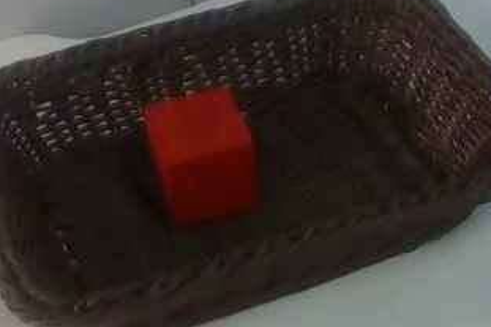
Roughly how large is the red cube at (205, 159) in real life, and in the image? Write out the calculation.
Real size: about 6.9 cm
Endpoints: (189, 94), (220, 217)
Size in the image = sqrt((220 - 189)^2 + (217 - 94)^2) = 127 px
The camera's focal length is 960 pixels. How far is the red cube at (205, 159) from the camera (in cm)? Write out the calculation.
Depth = focal length * real size / size in the image = 960 * 6.9 / 127 = 52.2 cm
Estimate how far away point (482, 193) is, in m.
0.49
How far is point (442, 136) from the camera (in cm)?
57.2
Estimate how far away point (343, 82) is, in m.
0.62
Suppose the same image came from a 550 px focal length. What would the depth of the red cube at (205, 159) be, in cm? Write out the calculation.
Depth = focal length * real size / size in the image = 550 * 6.9 / 127 = 29.9 cm
